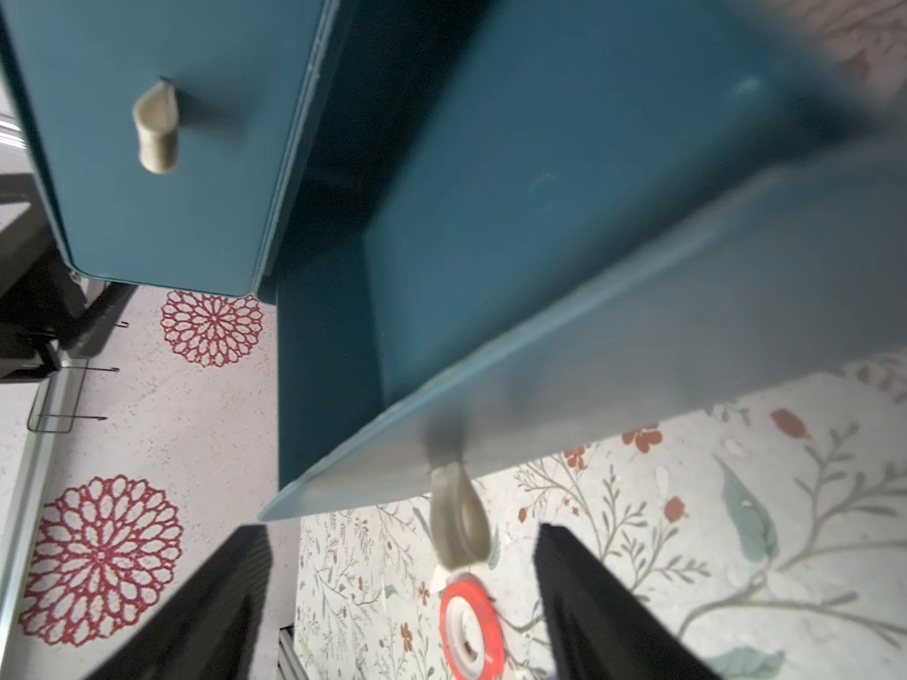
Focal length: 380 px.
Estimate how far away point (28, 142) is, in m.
0.116
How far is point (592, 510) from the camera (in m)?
0.182
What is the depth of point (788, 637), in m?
0.119
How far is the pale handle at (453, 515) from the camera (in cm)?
9.5
